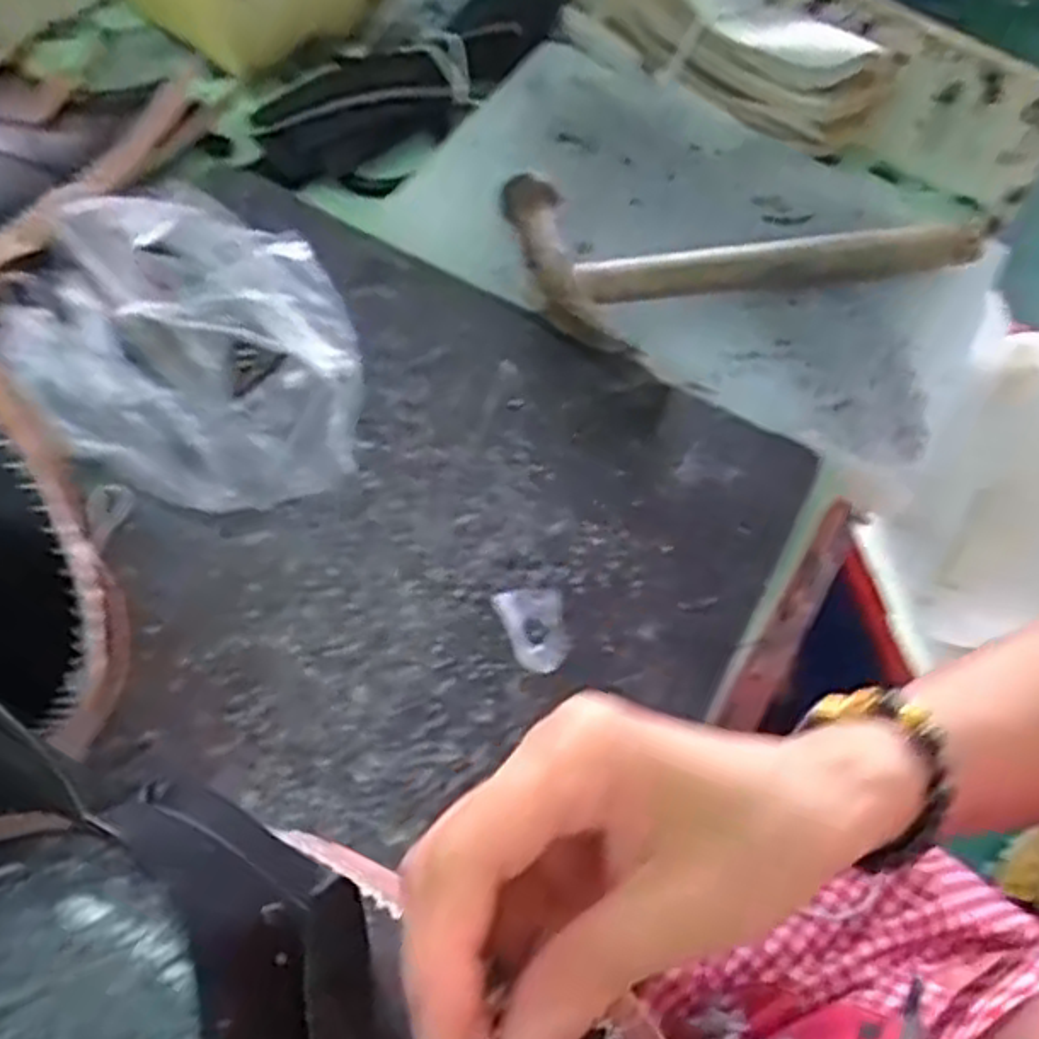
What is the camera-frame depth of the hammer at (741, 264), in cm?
52.4
